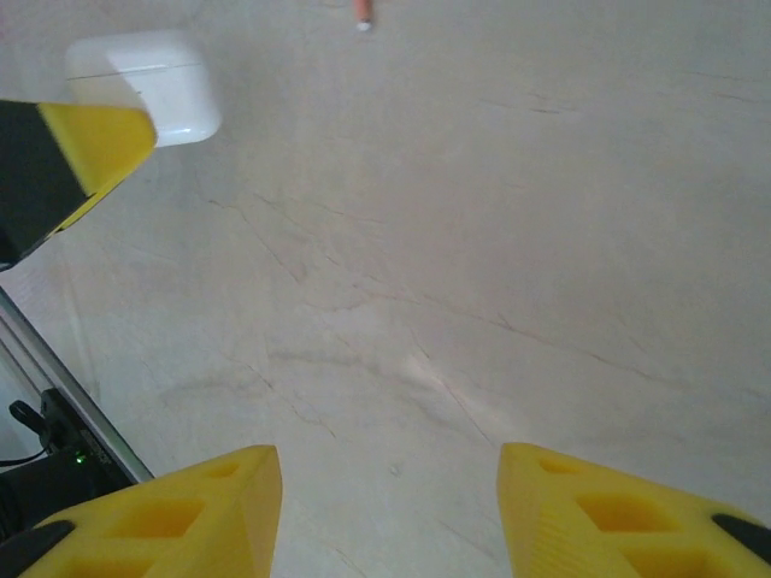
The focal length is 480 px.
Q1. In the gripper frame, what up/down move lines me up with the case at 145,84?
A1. 0.063 m up

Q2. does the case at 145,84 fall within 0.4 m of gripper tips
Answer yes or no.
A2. yes

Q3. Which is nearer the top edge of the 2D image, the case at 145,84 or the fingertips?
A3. the case at 145,84

